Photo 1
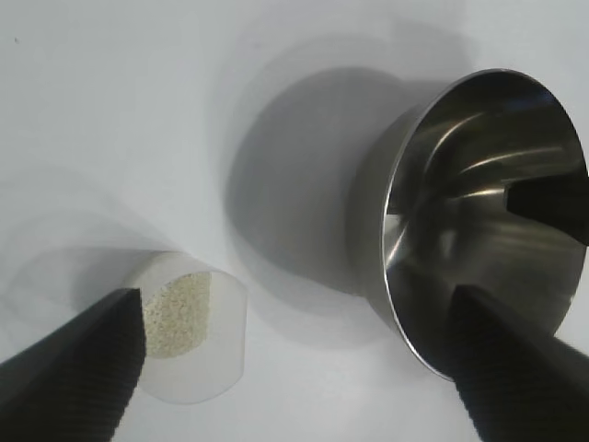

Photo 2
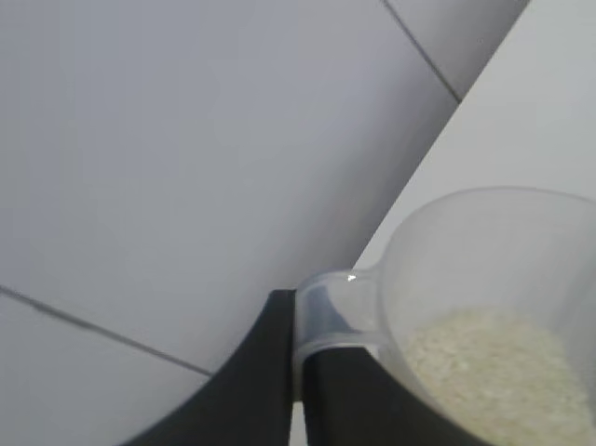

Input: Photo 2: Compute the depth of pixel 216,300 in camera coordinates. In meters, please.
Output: 0.461
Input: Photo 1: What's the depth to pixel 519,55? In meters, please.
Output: 0.440
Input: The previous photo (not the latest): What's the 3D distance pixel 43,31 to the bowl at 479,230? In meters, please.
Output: 0.327
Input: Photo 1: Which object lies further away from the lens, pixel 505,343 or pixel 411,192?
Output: pixel 411,192
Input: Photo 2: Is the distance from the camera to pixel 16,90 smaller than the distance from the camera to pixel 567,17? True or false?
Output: true
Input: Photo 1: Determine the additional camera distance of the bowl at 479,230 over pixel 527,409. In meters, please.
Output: 0.288
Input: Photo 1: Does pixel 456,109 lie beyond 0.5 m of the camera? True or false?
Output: false
